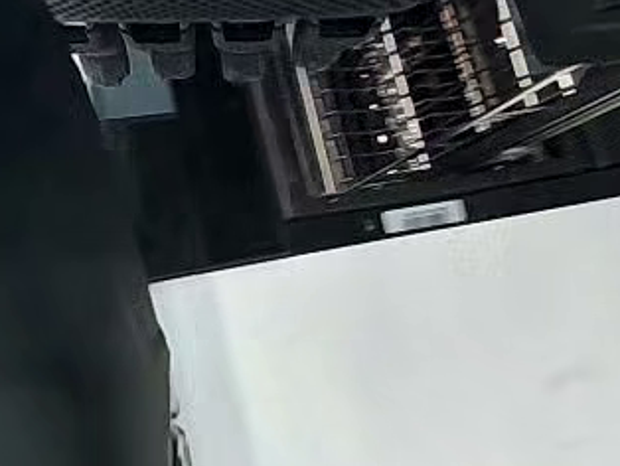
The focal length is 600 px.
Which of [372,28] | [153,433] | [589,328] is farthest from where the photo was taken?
[589,328]

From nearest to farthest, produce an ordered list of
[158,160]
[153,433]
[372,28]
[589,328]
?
1. [153,433]
2. [372,28]
3. [158,160]
4. [589,328]

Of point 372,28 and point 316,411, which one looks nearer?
point 372,28

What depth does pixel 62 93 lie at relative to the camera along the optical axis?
5.9cm

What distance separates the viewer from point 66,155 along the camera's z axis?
0.193ft

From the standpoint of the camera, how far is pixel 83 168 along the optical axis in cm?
6.2

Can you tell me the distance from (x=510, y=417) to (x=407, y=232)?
0.13 metres

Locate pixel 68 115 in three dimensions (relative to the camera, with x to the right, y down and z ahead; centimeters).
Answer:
(-2.6, -1.2, 6.0)

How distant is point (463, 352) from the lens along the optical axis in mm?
395

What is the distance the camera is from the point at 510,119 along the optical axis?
422 mm

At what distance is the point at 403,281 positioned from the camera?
0.39 m

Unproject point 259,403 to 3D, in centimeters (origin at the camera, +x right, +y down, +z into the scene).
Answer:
(-2.9, 9.4, 33.5)

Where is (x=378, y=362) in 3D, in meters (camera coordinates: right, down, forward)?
(0.038, 0.076, 0.371)

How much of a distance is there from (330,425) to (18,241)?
318 millimetres

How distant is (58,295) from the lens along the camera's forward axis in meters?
0.06

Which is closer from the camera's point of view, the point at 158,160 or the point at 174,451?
the point at 174,451

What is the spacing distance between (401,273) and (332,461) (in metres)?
0.12

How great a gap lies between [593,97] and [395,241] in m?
0.14

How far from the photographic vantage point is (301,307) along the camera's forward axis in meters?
0.36

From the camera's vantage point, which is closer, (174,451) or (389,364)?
(174,451)

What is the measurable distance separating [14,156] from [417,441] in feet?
1.16

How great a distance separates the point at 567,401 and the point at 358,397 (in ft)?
0.47

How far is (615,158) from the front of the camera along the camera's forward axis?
475 mm
